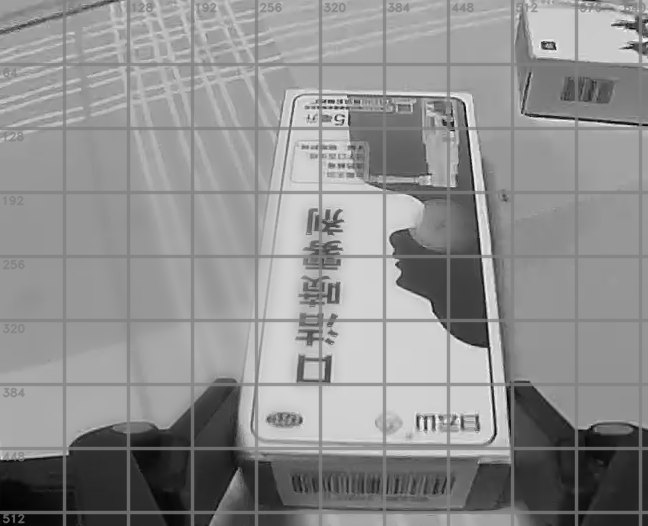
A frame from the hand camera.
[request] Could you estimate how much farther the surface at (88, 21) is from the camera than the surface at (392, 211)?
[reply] 119 millimetres
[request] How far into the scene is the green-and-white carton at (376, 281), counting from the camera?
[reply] 165 millimetres
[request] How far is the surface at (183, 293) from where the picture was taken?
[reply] 210 millimetres
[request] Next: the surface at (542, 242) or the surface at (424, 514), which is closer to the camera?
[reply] The surface at (424, 514)
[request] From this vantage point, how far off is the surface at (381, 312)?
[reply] 160 millimetres
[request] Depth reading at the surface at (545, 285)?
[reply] 207 millimetres
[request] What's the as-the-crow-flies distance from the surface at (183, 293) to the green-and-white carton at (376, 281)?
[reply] 68 millimetres
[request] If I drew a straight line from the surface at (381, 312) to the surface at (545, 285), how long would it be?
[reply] 69 millimetres
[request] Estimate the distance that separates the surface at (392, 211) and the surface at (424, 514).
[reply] 73 millimetres
